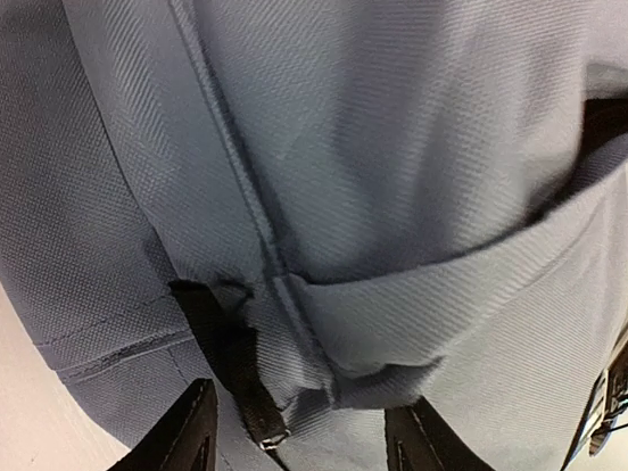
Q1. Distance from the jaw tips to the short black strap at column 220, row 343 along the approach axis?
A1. Roughly 1.3 cm

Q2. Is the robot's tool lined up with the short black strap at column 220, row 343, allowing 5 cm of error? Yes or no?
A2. Yes

